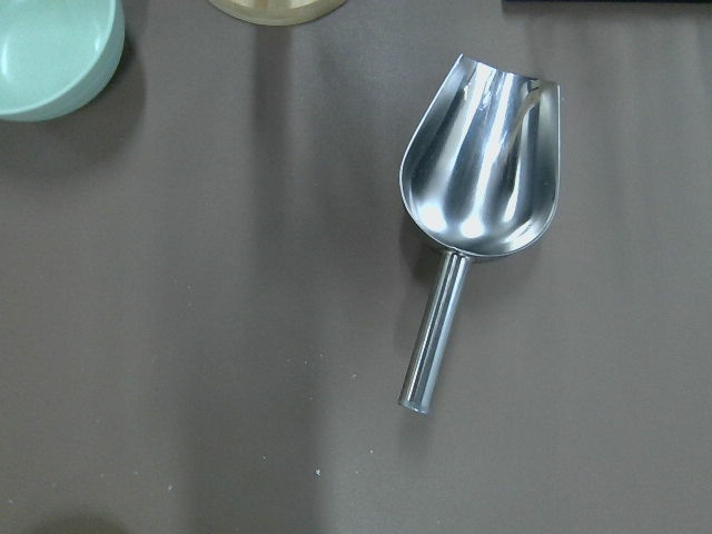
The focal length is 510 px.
Measure how far the spot at pixel (x=686, y=125) and the spot at pixel (x=120, y=375) are from each other. [centimeters] Answer: 42
Looking at this photo, what's the depth of the spot at pixel (x=659, y=120)? [centimeters] Answer: 35
Work out how far the spot at pixel (x=305, y=111) is from the spot at pixel (x=211, y=402). [centimeters] Answer: 21
How far does the spot at pixel (x=196, y=451) lie from the point of view of this shot? [centimeters] Answer: 34
If I drew a straight line from the spot at pixel (x=659, y=120) to the spot at pixel (x=149, y=154), how long would it be? [centimeters] Answer: 35
Checking: how far is the spot at pixel (x=686, y=125) from my camera right now? [centimeters] Answer: 35
what depth is the spot at pixel (x=120, y=375) at
[centimeters] Answer: 34
